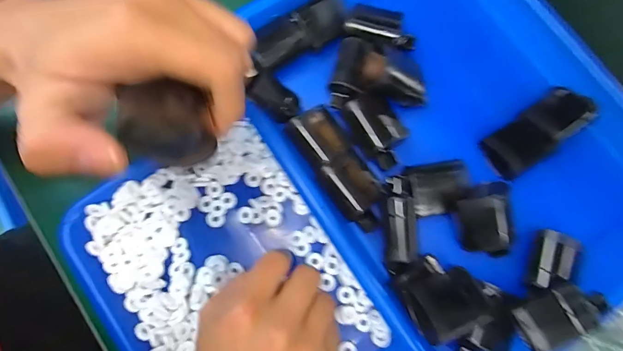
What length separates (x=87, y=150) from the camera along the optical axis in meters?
0.133

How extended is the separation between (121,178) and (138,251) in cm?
5.9

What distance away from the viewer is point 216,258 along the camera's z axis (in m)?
0.295

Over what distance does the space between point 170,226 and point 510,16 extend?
1.086 feet

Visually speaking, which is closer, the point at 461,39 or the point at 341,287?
the point at 341,287

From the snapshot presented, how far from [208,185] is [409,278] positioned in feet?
0.573

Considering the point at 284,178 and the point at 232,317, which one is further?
the point at 284,178

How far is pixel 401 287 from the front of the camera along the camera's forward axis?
245 millimetres

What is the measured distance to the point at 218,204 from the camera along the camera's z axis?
1.008 feet

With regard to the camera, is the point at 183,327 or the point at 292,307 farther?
the point at 183,327

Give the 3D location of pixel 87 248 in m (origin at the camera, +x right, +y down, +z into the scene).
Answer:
(-0.175, 0.057, 0.289)

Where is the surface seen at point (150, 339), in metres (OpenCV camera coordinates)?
(-0.121, 0.123, 0.278)

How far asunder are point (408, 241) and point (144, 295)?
8.07 inches

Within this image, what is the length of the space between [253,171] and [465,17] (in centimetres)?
22.8

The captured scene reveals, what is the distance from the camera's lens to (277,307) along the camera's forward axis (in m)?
0.223

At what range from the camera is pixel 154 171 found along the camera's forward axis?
29.9 centimetres

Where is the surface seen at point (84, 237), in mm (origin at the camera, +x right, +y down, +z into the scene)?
(-177, 48, 289)

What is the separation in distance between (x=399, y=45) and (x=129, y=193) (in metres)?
0.241

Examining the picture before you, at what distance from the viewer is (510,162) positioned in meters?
0.273

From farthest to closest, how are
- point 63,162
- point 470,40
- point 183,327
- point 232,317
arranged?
point 470,40
point 183,327
point 232,317
point 63,162

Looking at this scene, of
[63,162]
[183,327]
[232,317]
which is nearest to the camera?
[63,162]

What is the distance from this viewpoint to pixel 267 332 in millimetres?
209

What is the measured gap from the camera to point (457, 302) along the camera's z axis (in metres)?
0.235
